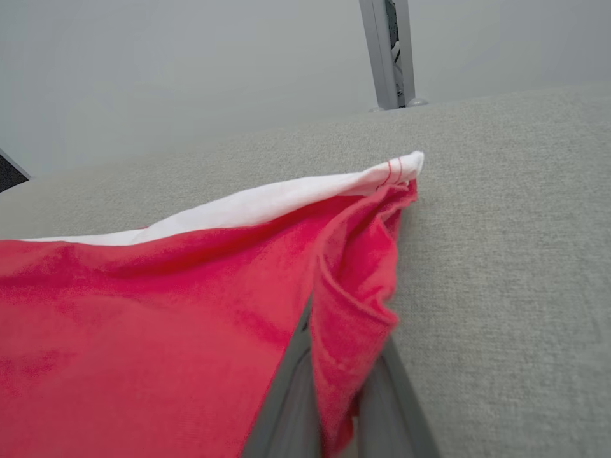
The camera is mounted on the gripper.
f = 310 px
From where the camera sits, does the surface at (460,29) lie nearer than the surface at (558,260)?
No.

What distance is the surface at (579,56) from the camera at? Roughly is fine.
16 inches.

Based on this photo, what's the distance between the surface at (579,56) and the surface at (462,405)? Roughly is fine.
22 inches.

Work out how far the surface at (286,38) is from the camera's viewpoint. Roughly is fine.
21 inches.

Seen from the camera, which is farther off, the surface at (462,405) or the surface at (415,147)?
The surface at (415,147).

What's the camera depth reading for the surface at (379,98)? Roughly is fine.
22 inches.

